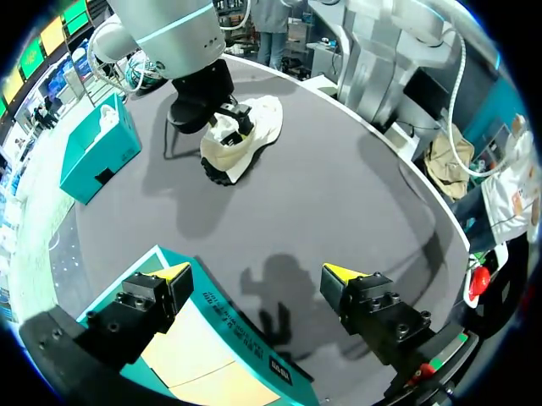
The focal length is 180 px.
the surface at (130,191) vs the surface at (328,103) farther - the surface at (328,103)
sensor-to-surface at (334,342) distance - 0.26 meters
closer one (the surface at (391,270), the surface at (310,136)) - the surface at (391,270)
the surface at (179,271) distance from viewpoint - 0.09 meters
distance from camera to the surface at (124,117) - 0.41 meters
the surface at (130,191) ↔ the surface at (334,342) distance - 0.62 meters
